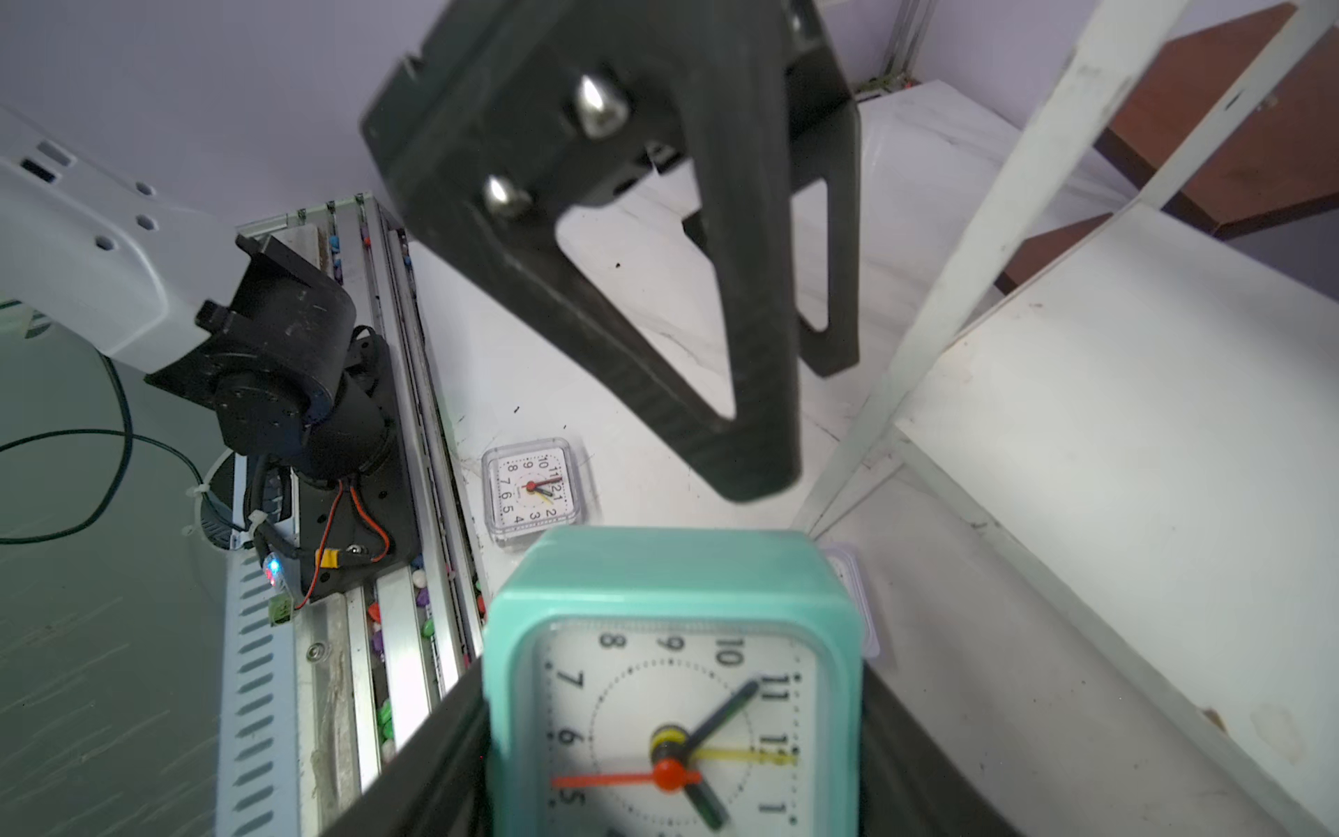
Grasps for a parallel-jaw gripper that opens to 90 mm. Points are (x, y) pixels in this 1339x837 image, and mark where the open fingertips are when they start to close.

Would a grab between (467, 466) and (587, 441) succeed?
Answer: Yes

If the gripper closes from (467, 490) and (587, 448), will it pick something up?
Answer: Yes

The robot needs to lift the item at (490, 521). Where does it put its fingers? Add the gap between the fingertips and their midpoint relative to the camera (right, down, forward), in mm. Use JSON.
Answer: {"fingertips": [[470, 501], [589, 467]], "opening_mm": 86, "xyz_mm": [-94, 50, 340]}

